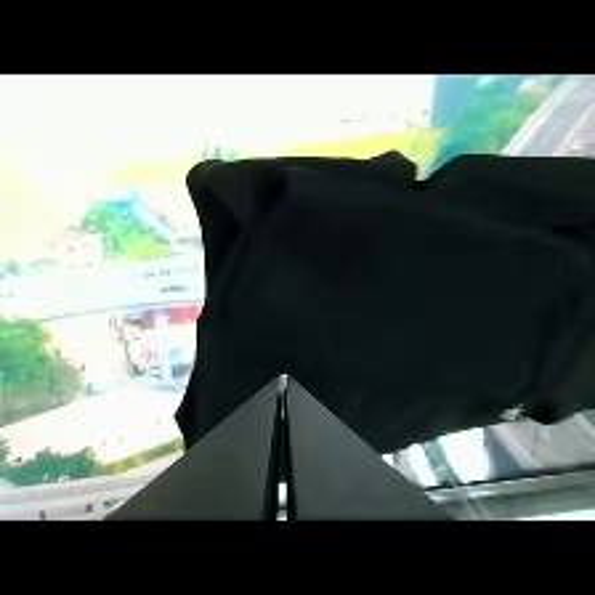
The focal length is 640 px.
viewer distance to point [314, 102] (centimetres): 31.3
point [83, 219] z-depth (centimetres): 32.3
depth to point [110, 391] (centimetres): 37.4
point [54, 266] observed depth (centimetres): 33.2
